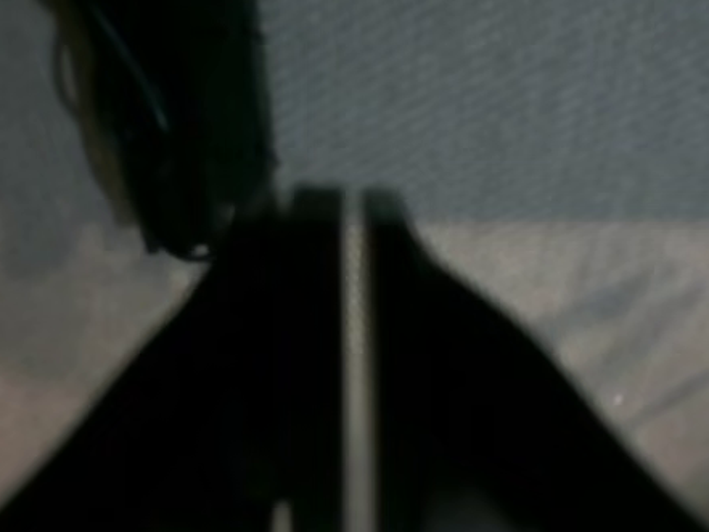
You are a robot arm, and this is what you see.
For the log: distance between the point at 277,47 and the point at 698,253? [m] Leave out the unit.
0.381

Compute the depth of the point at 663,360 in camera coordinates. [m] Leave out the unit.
0.809

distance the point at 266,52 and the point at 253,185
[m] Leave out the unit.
0.094

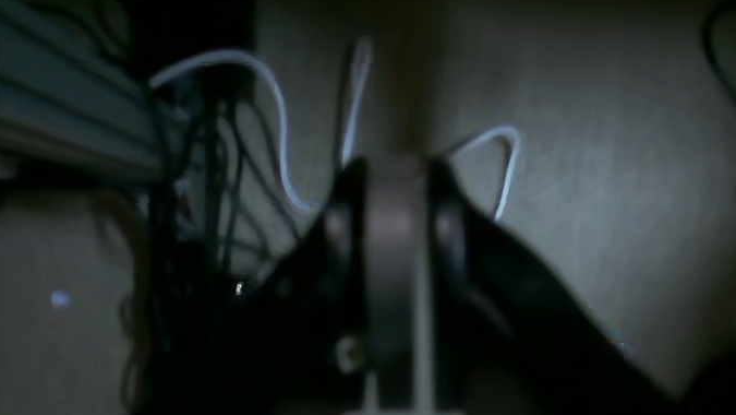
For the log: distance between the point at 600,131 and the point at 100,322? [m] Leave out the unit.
0.600

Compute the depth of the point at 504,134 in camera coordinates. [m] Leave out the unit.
0.667

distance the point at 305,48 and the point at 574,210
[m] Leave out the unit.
0.347

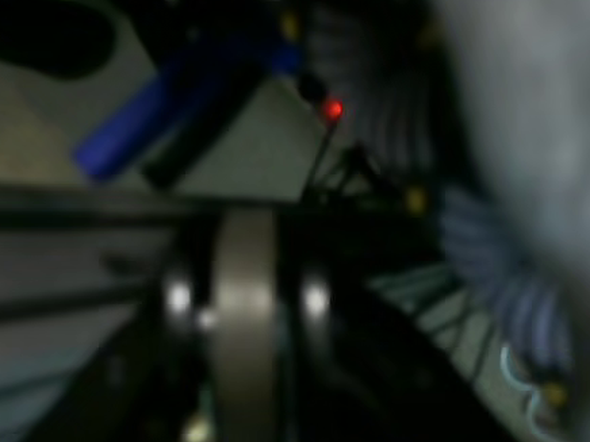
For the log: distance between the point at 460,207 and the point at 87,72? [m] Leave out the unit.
1.003

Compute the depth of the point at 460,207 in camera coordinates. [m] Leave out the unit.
0.115

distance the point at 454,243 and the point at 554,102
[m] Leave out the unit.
0.025

